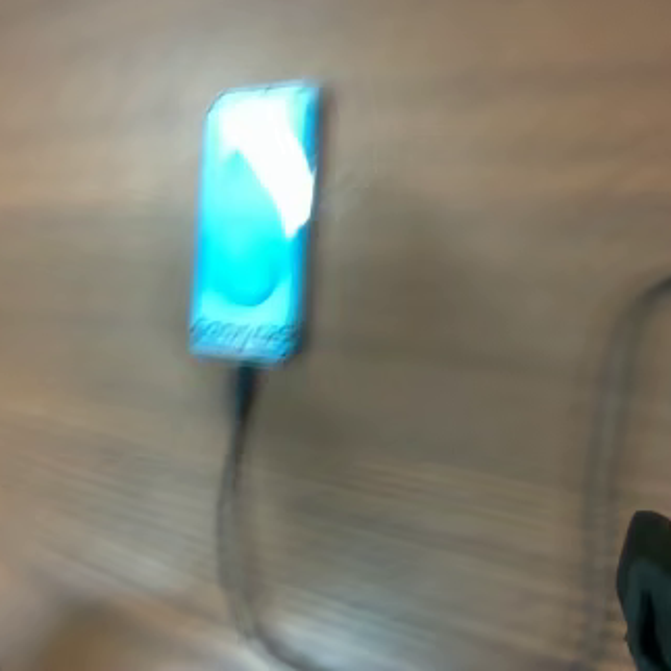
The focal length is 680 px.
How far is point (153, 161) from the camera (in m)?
0.422
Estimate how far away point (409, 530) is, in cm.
32.5
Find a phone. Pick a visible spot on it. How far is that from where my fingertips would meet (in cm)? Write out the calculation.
Where the fingertips would meet: at (293, 542), depth ≈ 9.5 cm
Phone: at (263, 121), depth ≈ 37.2 cm
Forward = object depth − fingertip depth = 37.2 − 9.5 = 27.7 cm
Right of the fingertips ≈ -1.7 cm
Down from the fingertips ≈ -12.9 cm
Distance = √(forward² + right² + down²) = √(27.7² + (-1.7)² + (-12.9)²) = 30.6 cm
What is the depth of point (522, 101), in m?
0.310
